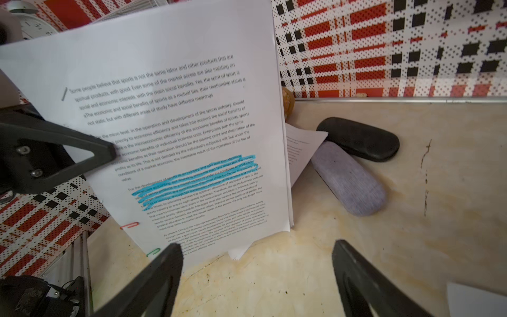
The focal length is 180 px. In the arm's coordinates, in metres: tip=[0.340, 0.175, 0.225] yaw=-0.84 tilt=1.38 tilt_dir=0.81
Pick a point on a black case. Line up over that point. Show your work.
Black case: at (360, 138)
Spot straight below the gripper: below the picture
Gap right in the picture ≈ 0.149 m
Gap up in the picture ≈ 0.248 m
Picture right, in the arm's axes = (cos(yaw), sin(yaw)) = (cos(-0.84), sin(-0.84)) = (0.667, -0.745)
Picture up, in the arm's axes = (-sin(yaw), cos(yaw)) = (0.745, 0.667)
Move = gap right · picture right + gap up · picture up = 0.149 · (0.667, -0.745) + 0.248 · (0.745, 0.667) = (0.284, 0.054) m
Goal = tip + move = (0.340, 0.175) + (0.284, 0.054) = (0.624, 0.229) m
Distance to move = √(0.284² + 0.054²) = 0.289 m
Lined up before the move (within 0.02 m)? 0.289 ≥ 0.02, so no
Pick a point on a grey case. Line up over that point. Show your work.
Grey case: at (348, 178)
Spot straight below the gripper: below the picture
Gap right in the picture ≈ 0.098 m
Gap up in the picture ≈ 0.170 m
Picture right, in the arm's axes = (cos(yaw), sin(yaw)) = (cos(-0.84), sin(-0.84)) = (0.667, -0.745)
Picture up, in the arm's axes = (-sin(yaw), cos(yaw)) = (0.745, 0.667)
Move = gap right · picture right + gap up · picture up = 0.098 · (0.667, -0.745) + 0.170 · (0.745, 0.667) = (0.192, 0.040) m
Goal = tip + move = (0.340, 0.175) + (0.192, 0.040) = (0.532, 0.215) m
Distance to move = √(0.192² + 0.040²) = 0.196 m
Lined up before the move (within 0.02 m)? 0.196 ≥ 0.02, so no
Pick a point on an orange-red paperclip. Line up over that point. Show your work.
Orange-red paperclip: at (130, 225)
Spot straight below the gripper: below the picture
Gap right in the picture ≈ -0.180 m
Gap up in the picture ≈ 0.076 m
Picture right, in the arm's axes = (cos(yaw), sin(yaw)) = (cos(-0.84), sin(-0.84)) = (0.667, -0.745)
Picture up, in the arm's axes = (-sin(yaw), cos(yaw)) = (0.745, 0.667)
Move = gap right · picture right + gap up · picture up = -0.180 · (0.667, -0.745) + 0.076 · (0.745, 0.667) = (-0.063, 0.185) m
Goal = tip + move = (0.340, 0.175) + (-0.063, 0.185) = (0.277, 0.360) m
Distance to move = √((-0.063)² + 0.185²) = 0.195 m
Lined up before the move (within 0.02 m)? 0.195 ≥ 0.02, so no
